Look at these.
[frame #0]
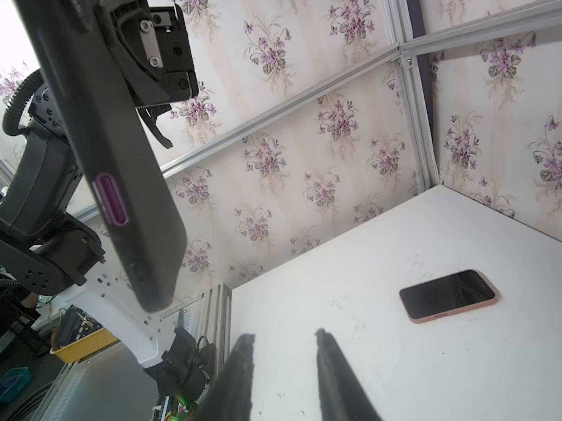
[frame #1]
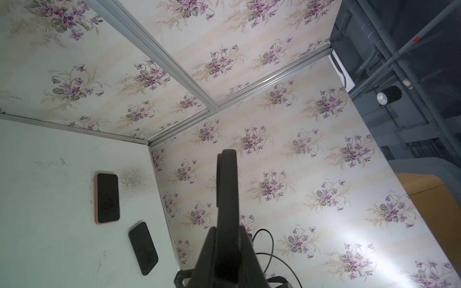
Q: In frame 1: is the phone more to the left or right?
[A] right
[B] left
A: [B] left
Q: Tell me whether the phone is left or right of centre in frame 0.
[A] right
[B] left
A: [A] right
